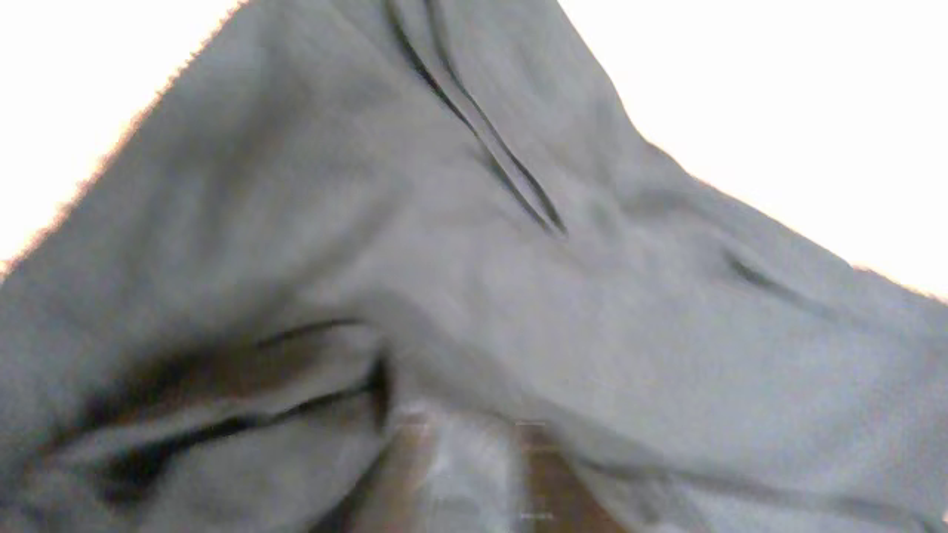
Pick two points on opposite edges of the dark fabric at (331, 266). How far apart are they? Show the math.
Physical size ≈ 42.9 cm
Opposite edges: (19, 266), (848, 266)
Apparent size = 848 − 19 = 829 px
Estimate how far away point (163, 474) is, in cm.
15.4
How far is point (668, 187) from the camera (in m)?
0.256
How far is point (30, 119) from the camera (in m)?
0.154
